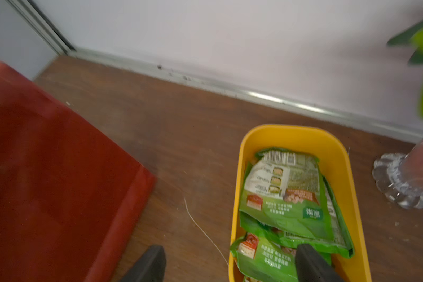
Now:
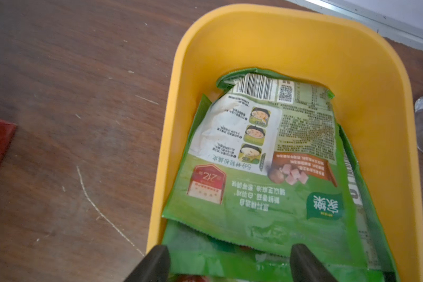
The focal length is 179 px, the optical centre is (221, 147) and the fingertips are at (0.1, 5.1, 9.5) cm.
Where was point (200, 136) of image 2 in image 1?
[248, 181]
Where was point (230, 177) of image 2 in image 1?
[265, 200]
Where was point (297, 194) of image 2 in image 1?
[298, 207]
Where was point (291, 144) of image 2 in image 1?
[295, 185]
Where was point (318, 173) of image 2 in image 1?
[309, 198]
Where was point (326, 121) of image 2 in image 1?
[314, 173]
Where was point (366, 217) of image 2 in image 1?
[337, 222]
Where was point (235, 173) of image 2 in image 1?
[267, 198]
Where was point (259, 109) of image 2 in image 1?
[277, 168]
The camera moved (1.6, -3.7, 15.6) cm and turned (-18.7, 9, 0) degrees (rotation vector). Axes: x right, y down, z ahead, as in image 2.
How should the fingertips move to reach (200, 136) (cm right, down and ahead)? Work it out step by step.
Same point in image 1: (248, 181)
Lens distortion: small, but non-square pixels can throw off triangulation
Depth ≈ 13.4 cm
Right of the camera = (x - centre x) * depth / focal length = (200 - 221) * 13.4 / 179 = -1.6 cm
Down from the camera = (y - centre y) * depth / focal length = (136 - 147) * 13.4 / 179 = -0.8 cm
From the fingertips = (right, down, depth) - fingertips = (-1.6, -0.8, 13.4) - (0.1, 5.1, 9.5) = (-1.7, -5.9, 3.9) cm
Would the fingertips close on that exact spot? no
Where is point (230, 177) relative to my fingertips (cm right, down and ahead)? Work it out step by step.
Same point in image 1: (265, 200)
Lens distortion: small, but non-square pixels can throw off triangulation
Depth ≈ 12.2 cm
Right of the camera = (x - centre x) * depth / focal length = (230 - 221) * 12.2 / 179 = 0.6 cm
Down from the camera = (y - centre y) * depth / focal length = (177 - 147) * 12.2 / 179 = 2.0 cm
From the fingertips = (right, down, depth) - fingertips = (0.6, 2.0, 12.2) - (0.1, 5.1, 9.5) = (0.5, -3.1, 2.7) cm
Would the fingertips close on that exact spot? no
